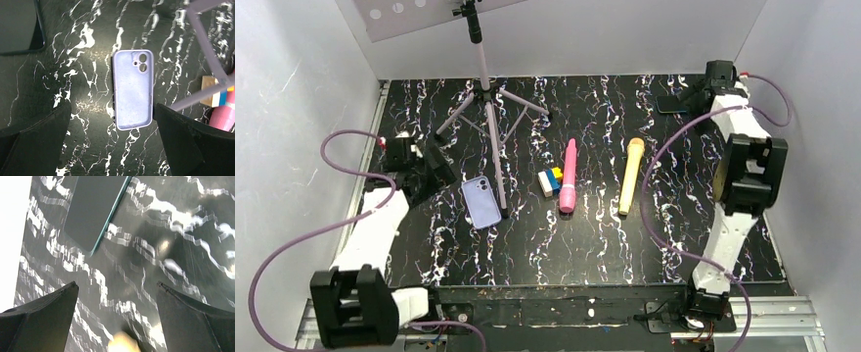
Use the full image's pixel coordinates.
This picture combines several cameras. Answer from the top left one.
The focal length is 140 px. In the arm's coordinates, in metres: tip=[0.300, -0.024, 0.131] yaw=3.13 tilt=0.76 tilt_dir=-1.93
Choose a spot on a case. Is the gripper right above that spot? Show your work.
Case: at (133, 89)
Spot straight below the gripper: (93, 88)
Error right in the image ≈ 0.074 m
Error up in the image ≈ -0.004 m
Image right, in the arm's axes = (cos(yaw), sin(yaw)) = (cos(3.13), sin(3.13)) = (-1.000, 0.012)
Image up, in the arm's axes = (-sin(yaw), cos(yaw)) = (-0.012, -1.000)
Move = error right * image right + error up * image up = 0.074 * (-1.000, 0.012) + (-0.004) * (-0.012, -1.000) = (-0.074, 0.005) m
Goal = tip + move = (0.300, -0.024) + (-0.074, 0.005) = (0.226, -0.019) m
Distance to move = sqrt((-0.074)^2 + 0.005^2) = 0.074 m
Lined up (within 0.02 m)? 0.074 >= 0.02, so no
